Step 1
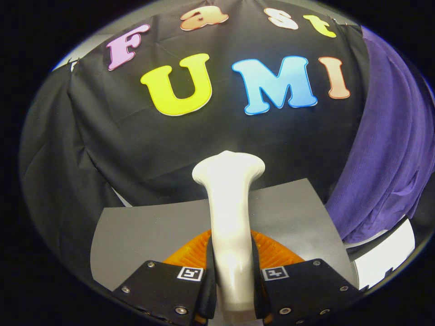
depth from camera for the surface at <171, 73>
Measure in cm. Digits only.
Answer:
50.1
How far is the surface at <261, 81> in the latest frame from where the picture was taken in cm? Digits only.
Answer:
53.0
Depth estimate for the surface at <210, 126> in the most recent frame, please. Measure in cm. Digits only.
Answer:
65.0
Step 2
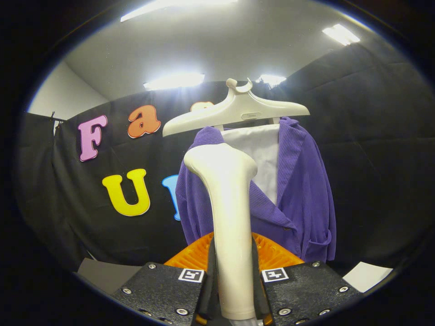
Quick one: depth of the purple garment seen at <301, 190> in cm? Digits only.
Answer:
28.0
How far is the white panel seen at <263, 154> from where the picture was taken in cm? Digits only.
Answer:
30.0
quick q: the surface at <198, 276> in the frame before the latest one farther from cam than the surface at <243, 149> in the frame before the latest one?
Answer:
Nope
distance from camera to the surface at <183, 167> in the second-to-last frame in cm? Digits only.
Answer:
73.5
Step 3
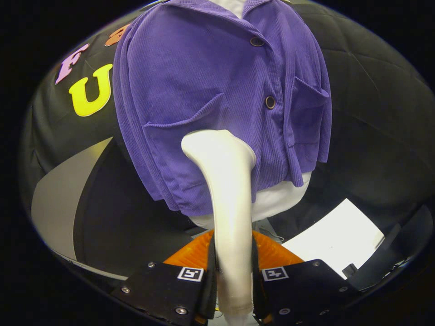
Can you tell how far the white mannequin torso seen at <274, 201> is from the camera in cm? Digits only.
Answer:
31.7
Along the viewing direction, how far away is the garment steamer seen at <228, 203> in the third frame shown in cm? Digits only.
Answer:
12.0
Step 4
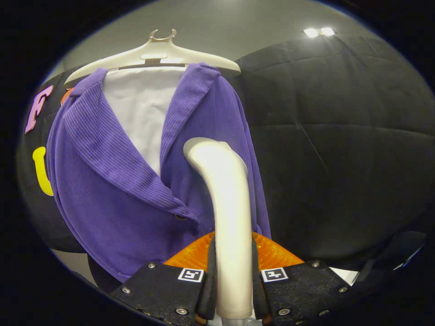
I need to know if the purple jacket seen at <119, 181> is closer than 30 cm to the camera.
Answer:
Yep
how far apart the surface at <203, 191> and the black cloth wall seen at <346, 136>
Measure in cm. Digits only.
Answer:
54.9
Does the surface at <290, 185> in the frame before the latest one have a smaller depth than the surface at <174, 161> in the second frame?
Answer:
Yep
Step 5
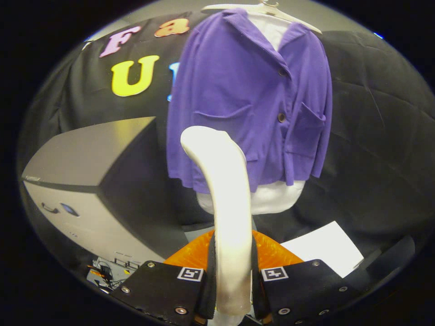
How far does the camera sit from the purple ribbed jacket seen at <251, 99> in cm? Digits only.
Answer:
27.7
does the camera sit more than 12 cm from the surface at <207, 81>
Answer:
Yep
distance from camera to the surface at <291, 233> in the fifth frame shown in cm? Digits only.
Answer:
80.2
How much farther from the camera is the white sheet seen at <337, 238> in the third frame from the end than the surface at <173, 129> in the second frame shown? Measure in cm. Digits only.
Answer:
7.3
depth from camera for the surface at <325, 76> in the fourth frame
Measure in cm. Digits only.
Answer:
38.8
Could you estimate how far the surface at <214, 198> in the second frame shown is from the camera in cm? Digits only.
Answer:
13.1
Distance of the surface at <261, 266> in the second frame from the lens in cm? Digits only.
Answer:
7.2
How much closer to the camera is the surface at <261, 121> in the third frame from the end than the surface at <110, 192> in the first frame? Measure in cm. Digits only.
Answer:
43.9
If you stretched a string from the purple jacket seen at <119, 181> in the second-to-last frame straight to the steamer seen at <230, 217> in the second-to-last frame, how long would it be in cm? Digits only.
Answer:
12.2
